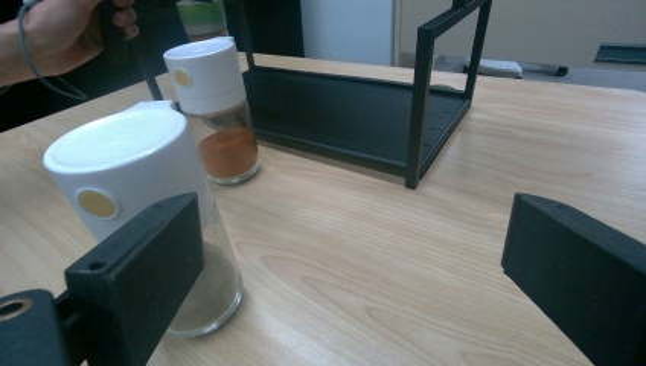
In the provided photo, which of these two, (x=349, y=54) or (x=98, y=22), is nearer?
(x=98, y=22)

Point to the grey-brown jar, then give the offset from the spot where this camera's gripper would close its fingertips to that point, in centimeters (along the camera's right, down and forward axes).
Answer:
(220,275), offset (-7.1, 4.9, 8.8)

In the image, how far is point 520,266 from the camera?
88mm

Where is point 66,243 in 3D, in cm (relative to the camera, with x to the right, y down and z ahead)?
(-24.4, 5.7, 31.3)

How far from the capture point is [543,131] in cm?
38.5

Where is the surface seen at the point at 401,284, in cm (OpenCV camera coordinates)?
(5.6, 7.2, 23.5)

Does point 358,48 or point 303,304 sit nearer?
point 303,304

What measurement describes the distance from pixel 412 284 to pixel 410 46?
1811mm

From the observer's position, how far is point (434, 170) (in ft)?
1.14

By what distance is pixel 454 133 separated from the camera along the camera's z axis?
404mm

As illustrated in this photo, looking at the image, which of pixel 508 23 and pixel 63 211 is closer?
pixel 63 211

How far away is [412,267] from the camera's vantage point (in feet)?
0.81

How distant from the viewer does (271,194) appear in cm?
34.6

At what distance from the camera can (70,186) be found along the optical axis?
0.456ft

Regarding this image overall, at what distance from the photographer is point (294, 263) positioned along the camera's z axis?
26.4 centimetres

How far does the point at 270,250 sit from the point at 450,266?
0.14m

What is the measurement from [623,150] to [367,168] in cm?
26.3

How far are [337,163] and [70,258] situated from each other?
27.2 cm
